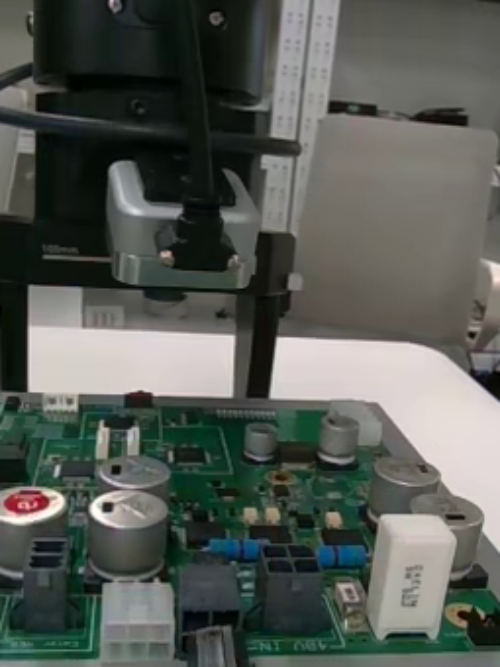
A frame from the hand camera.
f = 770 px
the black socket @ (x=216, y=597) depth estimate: 14.8 cm
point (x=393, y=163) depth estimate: 180.3 cm
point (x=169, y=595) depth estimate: 15.3 cm
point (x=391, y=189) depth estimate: 178.3 cm
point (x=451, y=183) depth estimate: 178.1 cm
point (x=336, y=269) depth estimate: 177.8 cm
